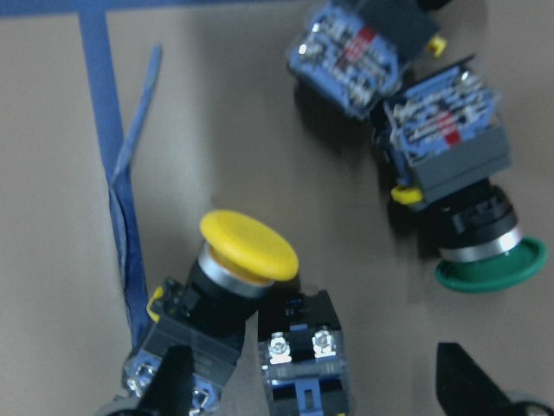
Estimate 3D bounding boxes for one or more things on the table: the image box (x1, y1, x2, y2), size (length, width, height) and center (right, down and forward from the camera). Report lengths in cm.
blue electrical switch block: [372, 58, 511, 211], [3.9, 3.9, 3.1], [5.5, -2.6, 14.6] cm
yellow push button switch: [200, 210, 299, 282], [3.7, 1.5, 3.3], [-1.0, 1.3, 15.0] cm
green push button switch: [435, 237, 547, 293], [3.5, 0.9, 3.7], [7.8, 1.8, 15.2] cm

